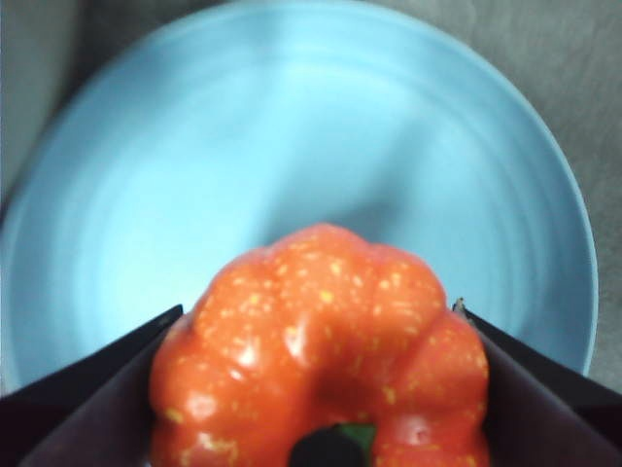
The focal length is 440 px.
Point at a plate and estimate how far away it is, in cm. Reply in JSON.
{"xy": [293, 127], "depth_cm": 17.7}
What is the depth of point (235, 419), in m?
0.078
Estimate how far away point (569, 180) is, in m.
0.153
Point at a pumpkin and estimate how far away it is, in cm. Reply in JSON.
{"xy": [321, 351], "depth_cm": 8.2}
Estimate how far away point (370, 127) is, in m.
0.176
